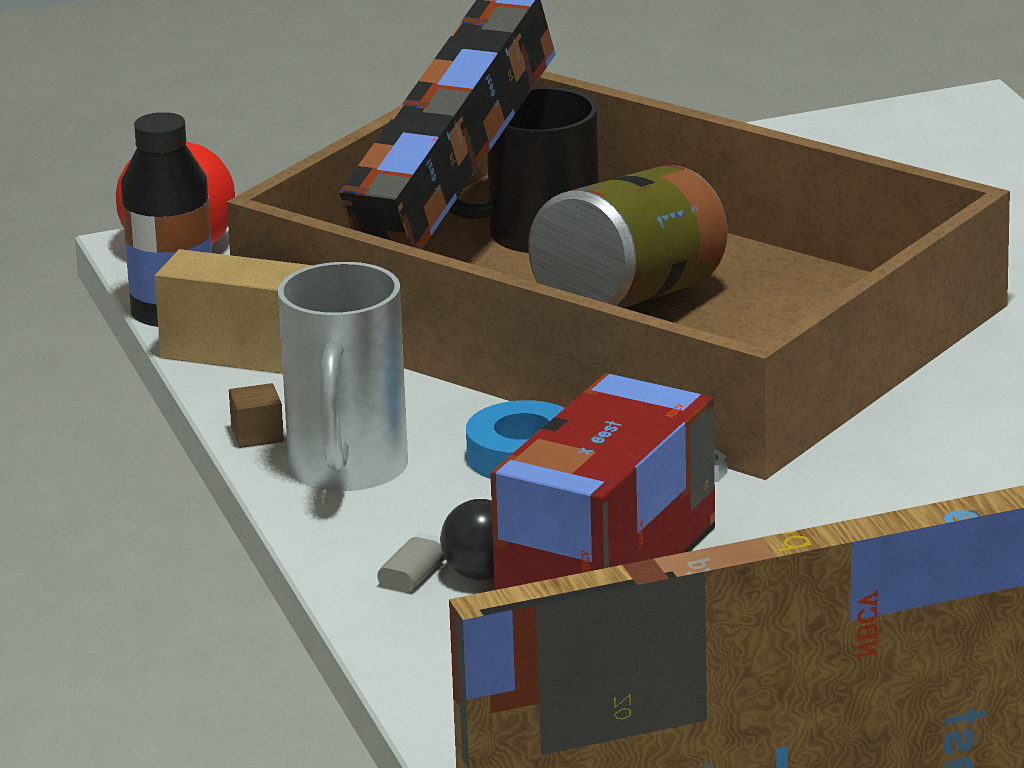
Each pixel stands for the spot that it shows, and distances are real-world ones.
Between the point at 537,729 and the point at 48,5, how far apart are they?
9.794 ft

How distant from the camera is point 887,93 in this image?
4.597 meters

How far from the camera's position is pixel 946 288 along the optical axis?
2534 mm

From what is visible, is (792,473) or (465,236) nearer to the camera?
(792,473)

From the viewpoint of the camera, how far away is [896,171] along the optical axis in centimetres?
260.1

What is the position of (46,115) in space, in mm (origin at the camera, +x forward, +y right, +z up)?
(4614, -490, 282)

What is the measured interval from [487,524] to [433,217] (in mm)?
330

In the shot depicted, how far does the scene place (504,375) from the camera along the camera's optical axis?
250.7cm

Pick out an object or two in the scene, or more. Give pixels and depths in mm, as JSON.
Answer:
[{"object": "mug", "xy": [536, 162], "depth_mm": 2652}, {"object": "bottle", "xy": [161, 206], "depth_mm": 2575}]

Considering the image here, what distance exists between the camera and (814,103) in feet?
15.024

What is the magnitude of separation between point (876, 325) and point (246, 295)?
0.364m

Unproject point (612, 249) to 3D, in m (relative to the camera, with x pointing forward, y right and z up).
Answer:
(2.524, 0.058, 0.077)

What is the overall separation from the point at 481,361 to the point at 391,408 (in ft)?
0.376

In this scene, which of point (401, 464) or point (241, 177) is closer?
point (401, 464)

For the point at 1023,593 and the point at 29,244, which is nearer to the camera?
the point at 1023,593

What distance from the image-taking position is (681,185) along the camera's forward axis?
2585 mm

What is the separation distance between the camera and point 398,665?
2252 mm

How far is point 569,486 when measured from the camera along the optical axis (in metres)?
2.249
